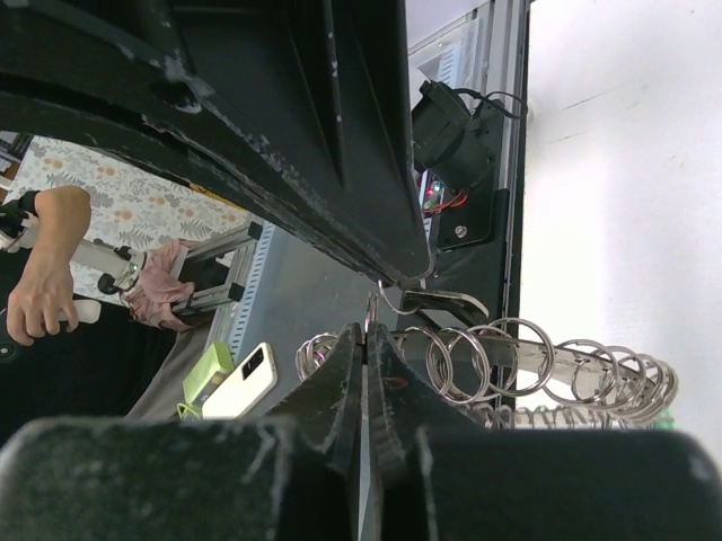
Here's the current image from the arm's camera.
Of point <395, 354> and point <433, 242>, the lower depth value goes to point <395, 354>.
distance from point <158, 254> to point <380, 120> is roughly 39.0in
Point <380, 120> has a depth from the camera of 5.2in.
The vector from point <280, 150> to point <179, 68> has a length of 1.2in.
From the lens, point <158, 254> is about 40.3in away.
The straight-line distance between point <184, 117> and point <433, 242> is 19.3in.
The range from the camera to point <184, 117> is 3.8in.
